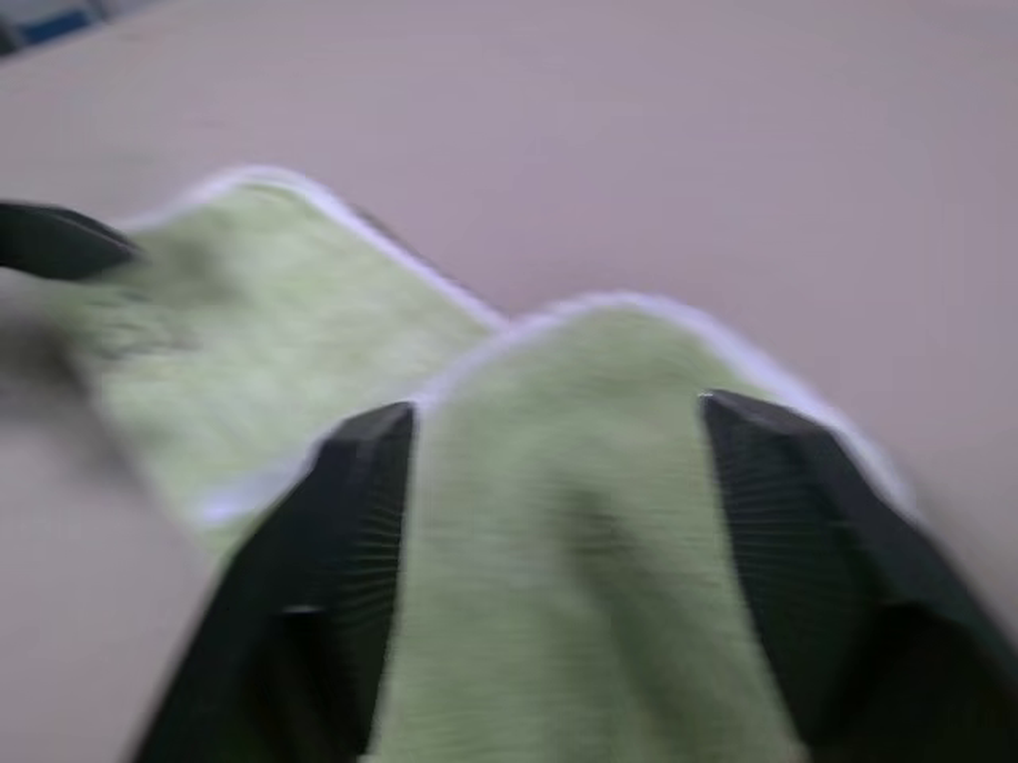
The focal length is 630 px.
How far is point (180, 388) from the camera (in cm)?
23.6
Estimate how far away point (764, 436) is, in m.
0.081
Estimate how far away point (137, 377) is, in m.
0.244
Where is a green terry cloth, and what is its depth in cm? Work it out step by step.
Location: (271, 318)
Edges: (117, 433), (370, 225)
Apparent size = √((370 − 117)² + (433 − 225)²) = 328 px
True size ≈ 13.4 cm
Distance = focal length × true size ÷ apparent size = 630 × 13.4 ÷ 328 = 25.7 cm
